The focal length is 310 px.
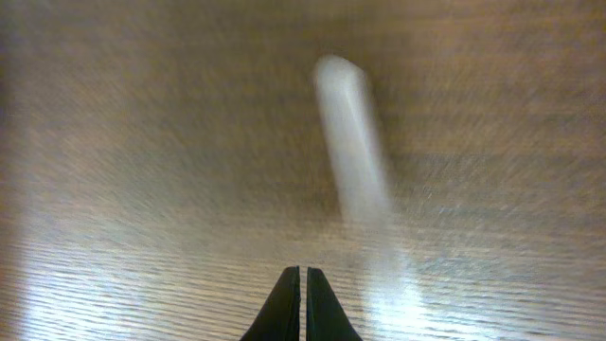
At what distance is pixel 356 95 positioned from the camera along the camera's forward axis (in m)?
0.124

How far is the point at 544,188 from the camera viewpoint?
112 mm

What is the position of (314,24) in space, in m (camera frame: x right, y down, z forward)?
(0.006, -0.060, 0.126)

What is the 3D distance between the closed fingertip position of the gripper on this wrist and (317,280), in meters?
0.016

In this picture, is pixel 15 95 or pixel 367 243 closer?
pixel 367 243

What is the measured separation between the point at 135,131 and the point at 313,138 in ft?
0.280

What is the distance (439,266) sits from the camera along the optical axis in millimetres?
120

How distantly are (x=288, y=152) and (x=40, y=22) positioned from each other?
14.4cm

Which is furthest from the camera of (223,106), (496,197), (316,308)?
(223,106)

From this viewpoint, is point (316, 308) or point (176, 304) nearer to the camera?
point (316, 308)

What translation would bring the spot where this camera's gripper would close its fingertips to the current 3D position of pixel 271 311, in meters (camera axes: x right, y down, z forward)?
(-0.006, -0.004, -0.029)

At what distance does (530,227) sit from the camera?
0.371 ft

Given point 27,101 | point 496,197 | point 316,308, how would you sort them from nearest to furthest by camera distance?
point 316,308
point 496,197
point 27,101

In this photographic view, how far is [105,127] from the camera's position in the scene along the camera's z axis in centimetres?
14.8

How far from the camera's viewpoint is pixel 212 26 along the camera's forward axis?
0.135 metres

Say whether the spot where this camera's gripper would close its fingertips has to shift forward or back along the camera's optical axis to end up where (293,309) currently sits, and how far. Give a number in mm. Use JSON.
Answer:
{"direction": "back", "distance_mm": 28}

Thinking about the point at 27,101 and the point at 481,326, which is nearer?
the point at 481,326

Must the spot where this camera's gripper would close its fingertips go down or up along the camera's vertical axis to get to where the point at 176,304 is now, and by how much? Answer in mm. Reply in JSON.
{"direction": "down", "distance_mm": 29}

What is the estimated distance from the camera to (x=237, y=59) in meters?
0.133

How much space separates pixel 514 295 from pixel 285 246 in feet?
0.297

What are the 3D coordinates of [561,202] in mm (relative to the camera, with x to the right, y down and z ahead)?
(95, 12, 111)

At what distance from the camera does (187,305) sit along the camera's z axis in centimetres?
14.4

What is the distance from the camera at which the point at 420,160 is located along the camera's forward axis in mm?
120

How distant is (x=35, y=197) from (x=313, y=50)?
0.527ft

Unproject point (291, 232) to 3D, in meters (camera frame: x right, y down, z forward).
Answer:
(-0.004, 0.027, 0.132)

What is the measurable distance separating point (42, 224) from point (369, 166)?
169mm
